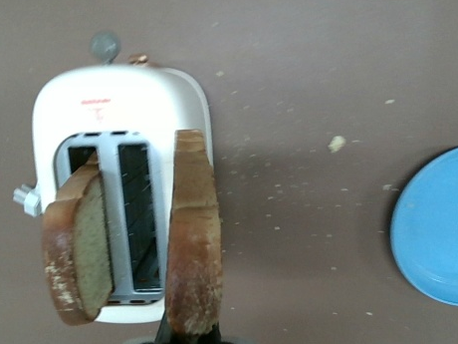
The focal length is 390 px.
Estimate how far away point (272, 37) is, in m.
0.432
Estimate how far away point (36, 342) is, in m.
0.537
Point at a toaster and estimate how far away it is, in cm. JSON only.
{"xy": [120, 113], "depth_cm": 29.7}
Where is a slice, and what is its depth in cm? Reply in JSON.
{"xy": [75, 222], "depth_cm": 25.7}
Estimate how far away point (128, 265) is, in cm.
33.2
